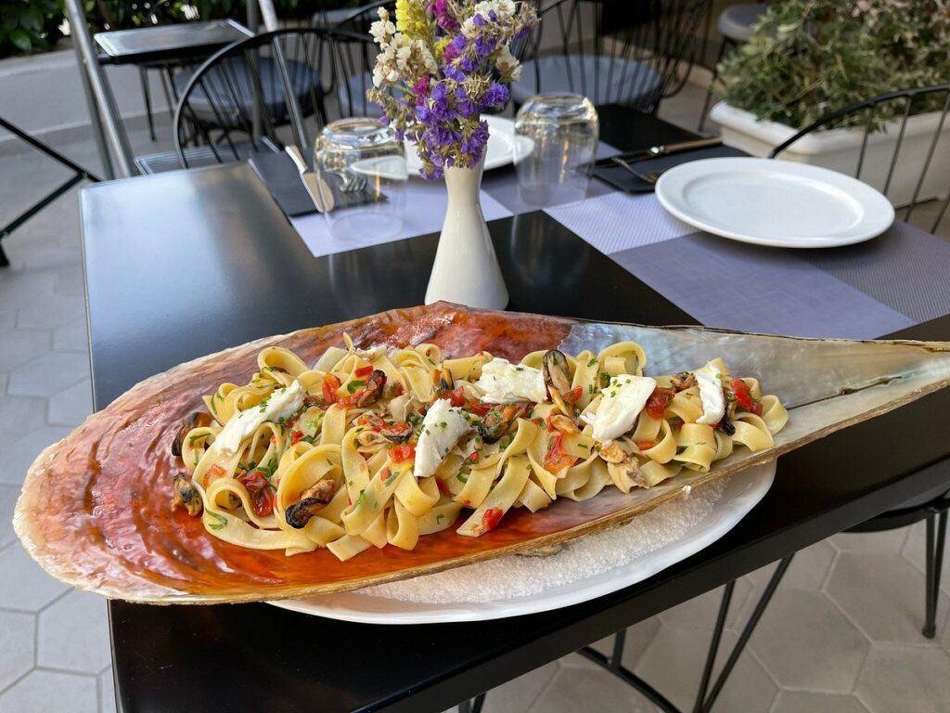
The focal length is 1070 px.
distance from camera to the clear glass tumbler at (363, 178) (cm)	100
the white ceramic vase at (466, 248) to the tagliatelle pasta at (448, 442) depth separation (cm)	19
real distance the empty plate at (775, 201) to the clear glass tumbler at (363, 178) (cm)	39
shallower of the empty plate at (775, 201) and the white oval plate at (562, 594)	white oval plate
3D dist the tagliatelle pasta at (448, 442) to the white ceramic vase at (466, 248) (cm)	23
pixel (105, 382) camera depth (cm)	79
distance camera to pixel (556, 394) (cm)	68
